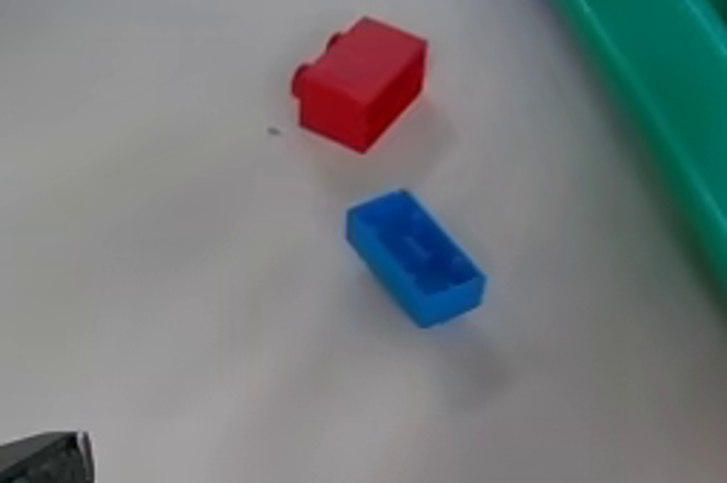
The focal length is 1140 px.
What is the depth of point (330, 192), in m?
0.26
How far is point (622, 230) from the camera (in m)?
0.27
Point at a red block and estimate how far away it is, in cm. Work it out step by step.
Pixel: (362, 87)
Endpoints: (313, 131), (405, 33)
Apparent size = sqrt((405 - 313)**2 + (131 - 33)**2) = 134 px
Real size ~ 3.3 cm
Depth = focal length * real size / apparent size = 1140 * 3.3 / 134 = 28.1 cm
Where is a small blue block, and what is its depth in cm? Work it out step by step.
Pixel: (405, 247)
Endpoints: (368, 202), (461, 314)
Apparent size = sqrt((461 - 368)**2 + (314 - 202)**2) = 146 px
Real size ~ 3.2 cm
Depth = focal length * real size / apparent size = 1140 * 3.2 / 146 = 25.0 cm
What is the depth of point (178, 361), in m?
0.23
